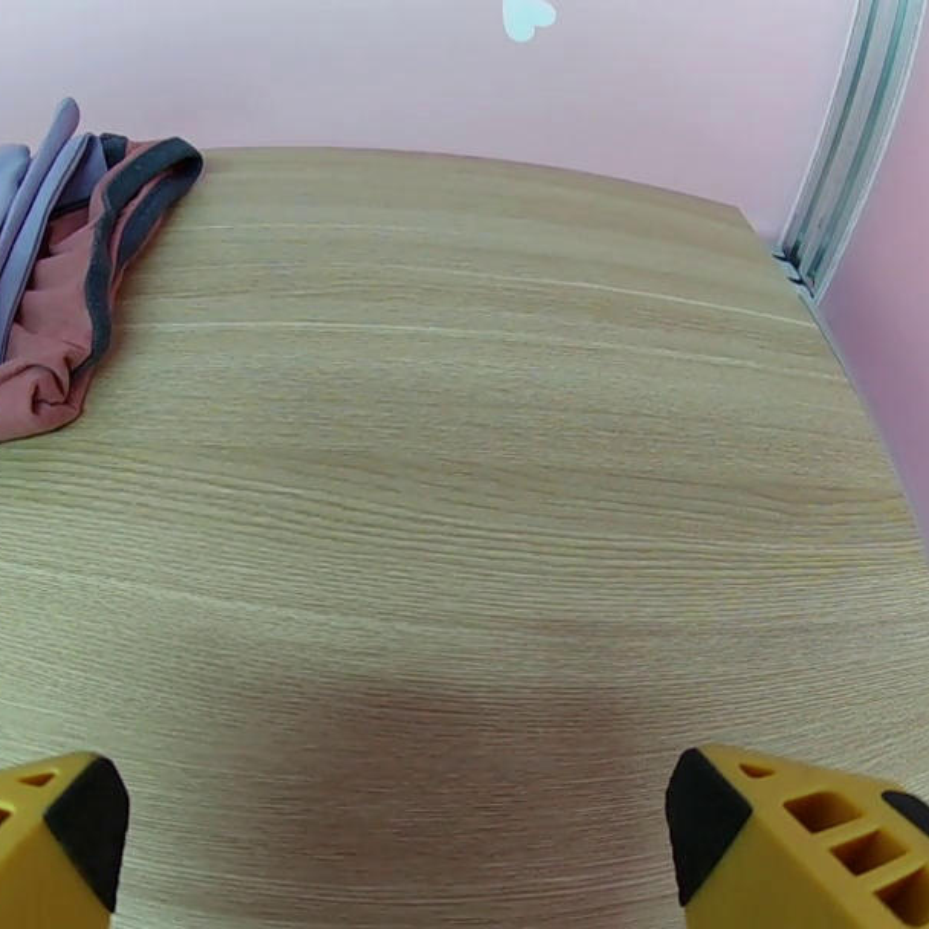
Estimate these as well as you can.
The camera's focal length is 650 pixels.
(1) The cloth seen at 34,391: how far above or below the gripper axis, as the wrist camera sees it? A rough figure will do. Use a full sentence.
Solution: The end-effector-frame vertical offset from the gripper line to the cloth seen at 34,391 comes out to 19 mm up.
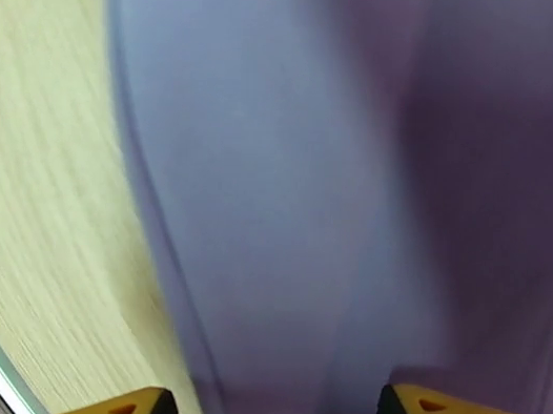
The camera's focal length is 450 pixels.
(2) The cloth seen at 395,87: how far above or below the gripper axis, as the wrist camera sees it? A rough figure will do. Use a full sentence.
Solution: The end-effector-frame vertical offset from the gripper line to the cloth seen at 395,87 comes out to 60 mm up.
